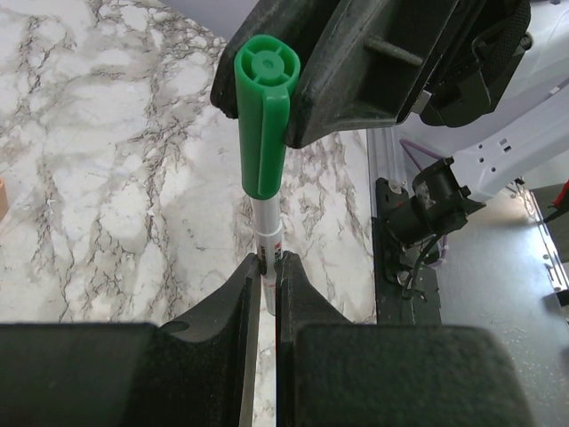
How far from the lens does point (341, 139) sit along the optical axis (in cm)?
62.3

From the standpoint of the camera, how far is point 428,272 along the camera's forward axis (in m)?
0.557

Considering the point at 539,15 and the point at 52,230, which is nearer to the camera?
the point at 539,15

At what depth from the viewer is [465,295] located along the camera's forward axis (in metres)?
0.579

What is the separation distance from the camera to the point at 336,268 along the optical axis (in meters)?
0.469

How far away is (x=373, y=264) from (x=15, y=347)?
1.651ft

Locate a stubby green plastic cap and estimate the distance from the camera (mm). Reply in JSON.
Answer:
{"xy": [263, 116], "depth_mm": 68}

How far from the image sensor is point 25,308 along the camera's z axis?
0.914ft

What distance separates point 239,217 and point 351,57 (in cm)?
35.9

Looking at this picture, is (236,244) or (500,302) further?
(500,302)

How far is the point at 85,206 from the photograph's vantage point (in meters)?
0.342

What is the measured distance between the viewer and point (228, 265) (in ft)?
1.280

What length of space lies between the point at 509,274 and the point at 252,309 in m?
0.756

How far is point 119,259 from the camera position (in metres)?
0.334

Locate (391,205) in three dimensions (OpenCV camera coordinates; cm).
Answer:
(17.4, -2.2, 58.6)

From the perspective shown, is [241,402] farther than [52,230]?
No

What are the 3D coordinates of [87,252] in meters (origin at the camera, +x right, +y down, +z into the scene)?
(-0.187, 0.032, 0.322)

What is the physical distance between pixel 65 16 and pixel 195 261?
36.6cm
